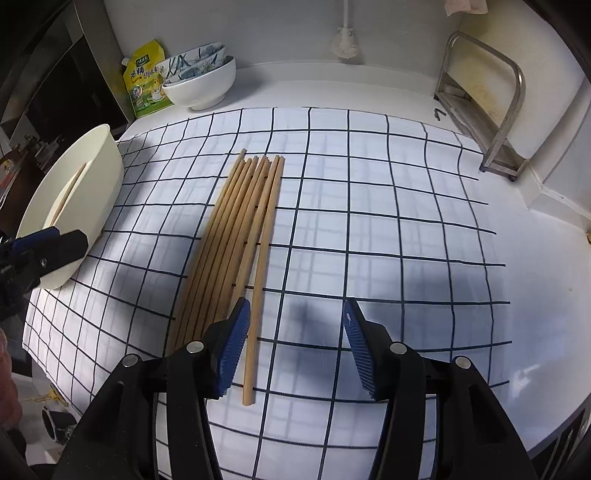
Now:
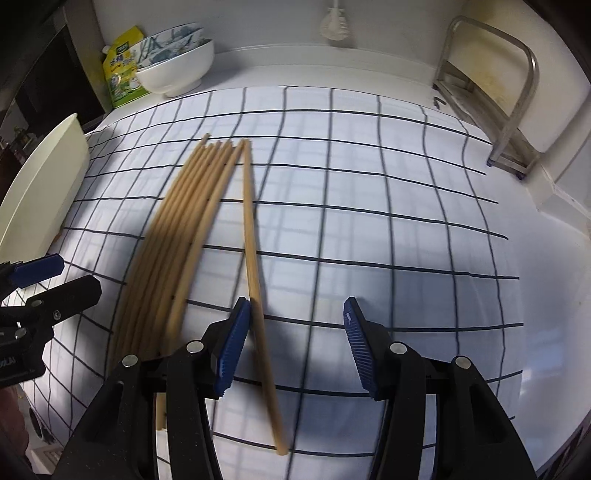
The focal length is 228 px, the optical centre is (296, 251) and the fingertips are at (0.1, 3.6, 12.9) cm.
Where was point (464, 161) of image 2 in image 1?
[459, 169]
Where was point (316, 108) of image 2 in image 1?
[336, 127]
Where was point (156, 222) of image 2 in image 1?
[210, 224]
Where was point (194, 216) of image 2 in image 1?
[246, 220]
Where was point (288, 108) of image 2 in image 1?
[313, 127]
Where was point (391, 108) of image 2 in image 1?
[397, 127]
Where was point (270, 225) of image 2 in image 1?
[308, 226]
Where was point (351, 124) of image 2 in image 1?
[365, 142]
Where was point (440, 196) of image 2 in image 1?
[437, 201]
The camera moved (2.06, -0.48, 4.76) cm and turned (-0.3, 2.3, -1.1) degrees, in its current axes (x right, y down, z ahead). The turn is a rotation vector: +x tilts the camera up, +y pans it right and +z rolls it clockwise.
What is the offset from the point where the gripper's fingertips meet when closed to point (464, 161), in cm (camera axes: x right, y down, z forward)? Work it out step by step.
Match in image 1: (459, 169)
Lens distortion: too large to triangulate
Estimated depth: about 17.3 cm
Right of the camera: about 17.3 cm
Down from the camera: about -9.3 cm
From the fingertips = (right, down, depth) - fingertips = (17.3, -9.3, 17.3) - (0.1, 3.6, 12.9) = (17.2, -12.9, 4.4) cm
Between the fingers? no
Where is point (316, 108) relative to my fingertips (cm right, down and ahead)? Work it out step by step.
Match in image 1: (336, 127)
Lens distortion: too large to triangulate
Estimated depth: about 19.2 cm
Right of the camera: about 1.9 cm
Down from the camera: about -14.2 cm
From the fingertips = (right, down, depth) - fingertips = (1.9, -14.2, 19.2) - (0.1, 3.6, 12.9) = (1.8, -17.8, 6.3) cm
Between the fingers? no
